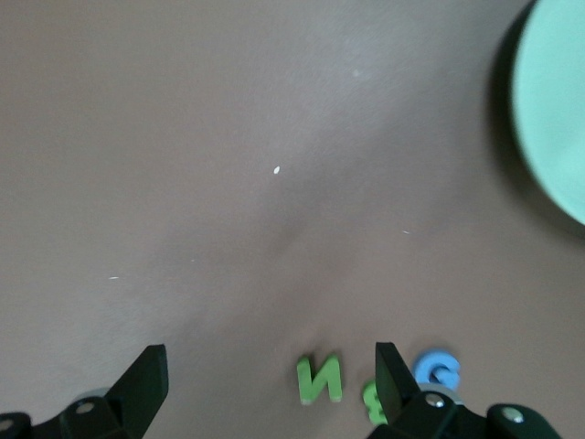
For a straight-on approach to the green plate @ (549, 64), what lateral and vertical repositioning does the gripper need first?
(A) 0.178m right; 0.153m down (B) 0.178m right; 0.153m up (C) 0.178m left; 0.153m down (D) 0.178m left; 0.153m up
B
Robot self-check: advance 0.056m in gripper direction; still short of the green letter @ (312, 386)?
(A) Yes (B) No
A
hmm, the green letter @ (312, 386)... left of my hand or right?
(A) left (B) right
B
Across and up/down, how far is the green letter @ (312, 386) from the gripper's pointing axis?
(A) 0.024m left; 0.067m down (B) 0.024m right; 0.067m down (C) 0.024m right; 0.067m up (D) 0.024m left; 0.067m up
B
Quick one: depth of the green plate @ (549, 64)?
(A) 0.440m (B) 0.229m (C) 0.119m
B
